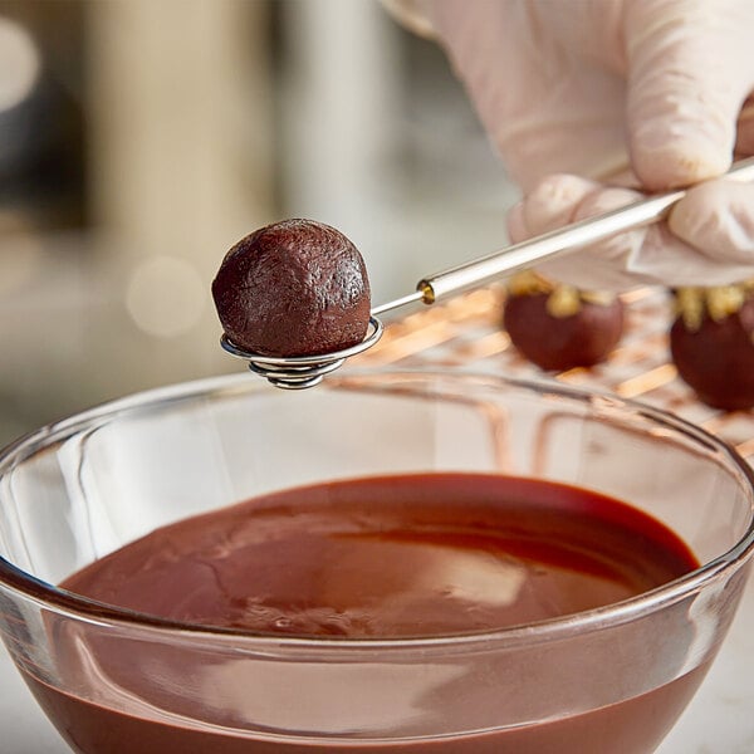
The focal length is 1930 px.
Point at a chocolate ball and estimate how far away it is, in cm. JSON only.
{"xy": [293, 290], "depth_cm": 34.4}
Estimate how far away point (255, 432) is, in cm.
42.3
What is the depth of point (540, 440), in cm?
41.1
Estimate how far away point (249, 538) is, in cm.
38.2
